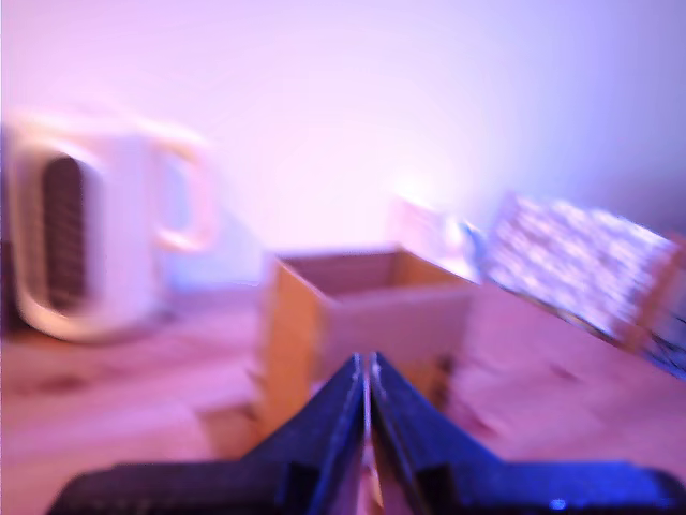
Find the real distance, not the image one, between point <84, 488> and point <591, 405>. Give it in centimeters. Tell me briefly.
Roughly 59.2 cm.
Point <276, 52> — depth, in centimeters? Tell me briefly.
About 61.9 cm.
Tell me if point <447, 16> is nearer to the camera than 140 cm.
Yes.
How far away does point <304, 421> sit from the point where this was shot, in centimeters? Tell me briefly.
It's 9.1 cm away.
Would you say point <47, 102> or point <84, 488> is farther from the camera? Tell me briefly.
It's point <47, 102>.
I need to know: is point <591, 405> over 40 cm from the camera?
Yes.
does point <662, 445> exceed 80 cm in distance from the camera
No.
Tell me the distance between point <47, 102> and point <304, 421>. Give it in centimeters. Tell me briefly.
Looks like 58.2 cm.
